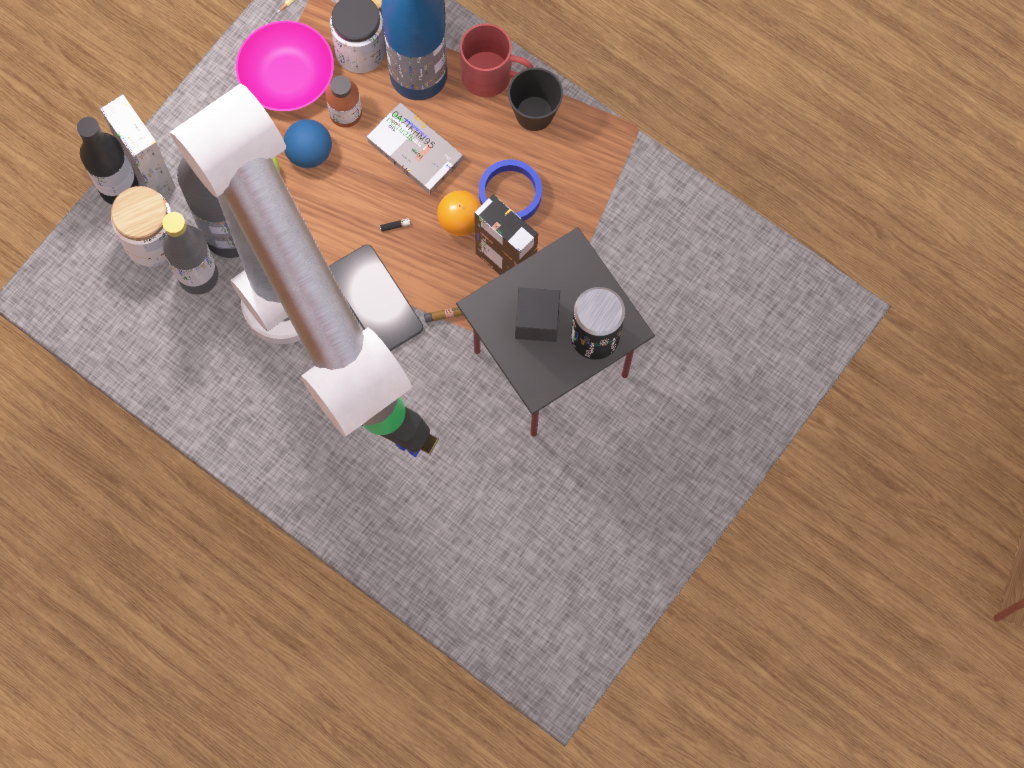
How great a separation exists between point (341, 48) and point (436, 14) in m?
0.221

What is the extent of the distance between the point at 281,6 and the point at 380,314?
519 mm

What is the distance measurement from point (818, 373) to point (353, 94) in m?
0.795

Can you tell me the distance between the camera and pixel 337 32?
2878 millimetres

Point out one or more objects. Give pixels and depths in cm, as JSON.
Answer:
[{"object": "bottle", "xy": [343, 102], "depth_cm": 288.9}, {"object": "mug", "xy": [487, 60], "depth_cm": 299.2}]

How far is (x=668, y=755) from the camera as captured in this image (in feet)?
10.960

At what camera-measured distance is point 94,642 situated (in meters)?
3.383

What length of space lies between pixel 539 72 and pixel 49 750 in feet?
4.674

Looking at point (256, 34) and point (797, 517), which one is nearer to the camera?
point (256, 34)

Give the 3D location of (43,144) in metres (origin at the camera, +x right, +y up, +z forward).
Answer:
(-0.863, 0.441, 3.620)

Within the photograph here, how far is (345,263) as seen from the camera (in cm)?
290.1

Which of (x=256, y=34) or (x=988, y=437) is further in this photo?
(x=988, y=437)

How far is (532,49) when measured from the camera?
3.677 metres

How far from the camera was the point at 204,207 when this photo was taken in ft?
8.873

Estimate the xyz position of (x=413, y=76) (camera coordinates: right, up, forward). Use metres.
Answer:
(-0.145, 0.452, 2.893)

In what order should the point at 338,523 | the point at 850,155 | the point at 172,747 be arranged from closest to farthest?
the point at 338,523 → the point at 172,747 → the point at 850,155

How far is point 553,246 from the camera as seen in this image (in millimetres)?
2688

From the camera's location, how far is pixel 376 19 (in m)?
2.882
